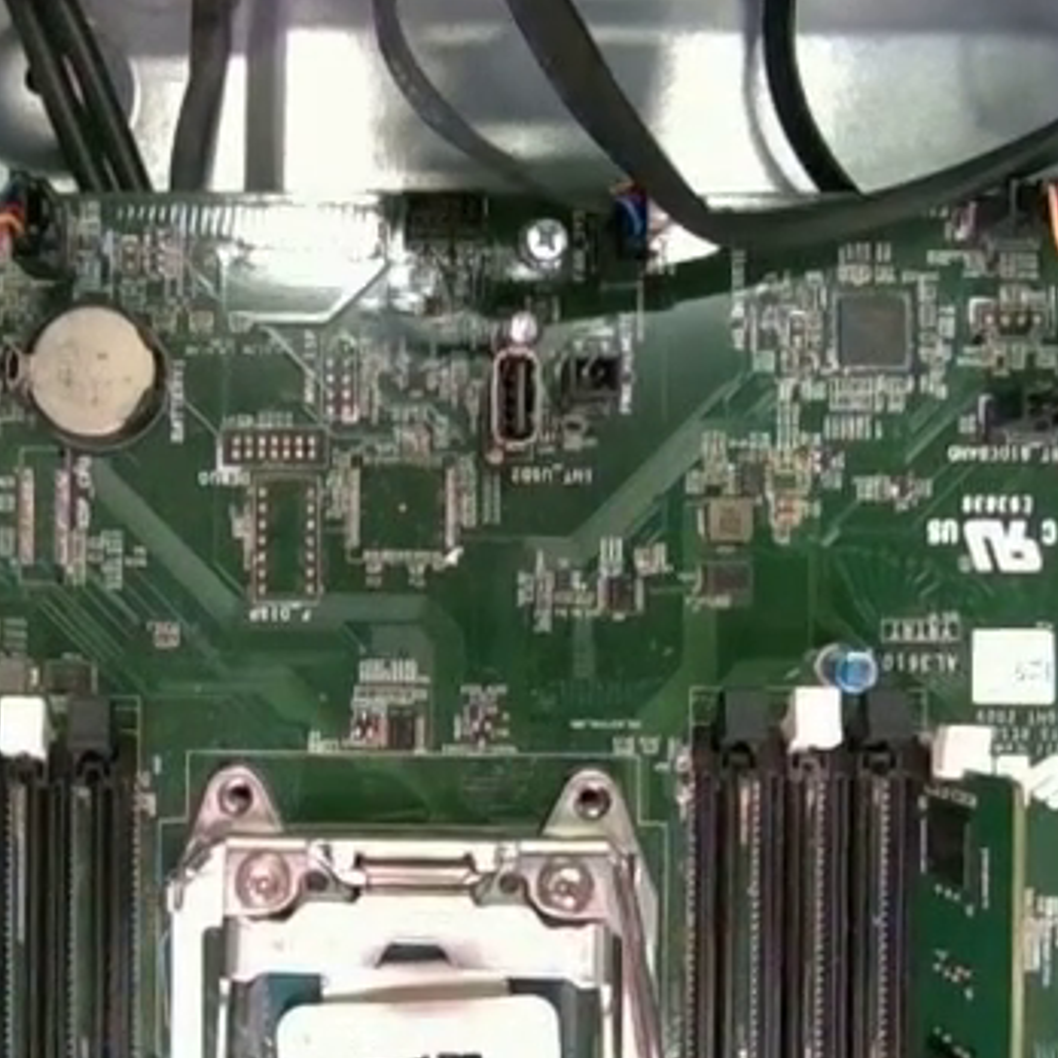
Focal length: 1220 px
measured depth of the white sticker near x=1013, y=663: 18.9 centimeters
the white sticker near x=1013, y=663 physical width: 1.4 centimeters
